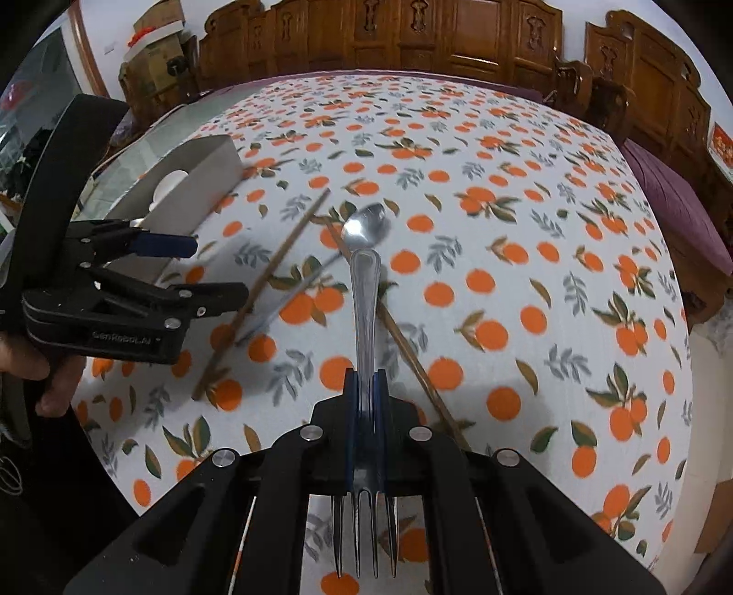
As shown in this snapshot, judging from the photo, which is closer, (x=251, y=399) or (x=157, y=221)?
(x=251, y=399)

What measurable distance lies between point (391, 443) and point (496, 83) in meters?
1.247

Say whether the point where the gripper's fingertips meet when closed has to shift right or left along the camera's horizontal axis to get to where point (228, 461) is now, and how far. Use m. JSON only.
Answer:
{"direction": "left", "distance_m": 0.039}

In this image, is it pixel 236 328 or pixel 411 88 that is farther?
pixel 411 88

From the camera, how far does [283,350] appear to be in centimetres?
17.1

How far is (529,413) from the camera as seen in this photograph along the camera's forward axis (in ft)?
0.442

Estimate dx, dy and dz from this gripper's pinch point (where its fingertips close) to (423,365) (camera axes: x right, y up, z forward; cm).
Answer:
(3.3, 0.4, 2.9)

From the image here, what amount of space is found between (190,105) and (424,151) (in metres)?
0.994

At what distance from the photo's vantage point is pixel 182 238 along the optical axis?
0.612 ft

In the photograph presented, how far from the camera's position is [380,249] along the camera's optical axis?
0.669 feet

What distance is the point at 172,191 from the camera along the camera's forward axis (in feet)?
0.664

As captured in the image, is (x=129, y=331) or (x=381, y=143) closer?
(x=129, y=331)

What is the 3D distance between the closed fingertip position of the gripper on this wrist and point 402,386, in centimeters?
3.2

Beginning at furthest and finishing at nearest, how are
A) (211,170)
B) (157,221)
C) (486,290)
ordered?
(211,170) → (157,221) → (486,290)

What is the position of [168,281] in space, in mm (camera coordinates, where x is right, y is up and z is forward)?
(-182, 26, 216)

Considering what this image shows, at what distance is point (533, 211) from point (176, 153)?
0.429 m

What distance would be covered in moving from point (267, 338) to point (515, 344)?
158 millimetres

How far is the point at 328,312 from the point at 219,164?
0.211m

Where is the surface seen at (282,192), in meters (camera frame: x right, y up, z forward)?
(-0.082, 0.117, 0.257)

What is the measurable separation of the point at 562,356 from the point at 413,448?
0.135 metres

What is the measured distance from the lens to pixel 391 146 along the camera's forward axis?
28.4 centimetres

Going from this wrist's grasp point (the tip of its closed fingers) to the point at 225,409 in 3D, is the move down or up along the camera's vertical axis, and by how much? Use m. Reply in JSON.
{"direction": "down", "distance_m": 0.027}

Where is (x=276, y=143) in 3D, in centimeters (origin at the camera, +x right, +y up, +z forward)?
(-11.9, 22.2, 31.9)

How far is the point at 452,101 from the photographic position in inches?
14.42

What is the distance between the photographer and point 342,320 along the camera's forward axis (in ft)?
0.582

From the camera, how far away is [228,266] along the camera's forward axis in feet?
0.699

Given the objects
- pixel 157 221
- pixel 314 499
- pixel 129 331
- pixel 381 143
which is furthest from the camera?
pixel 381 143
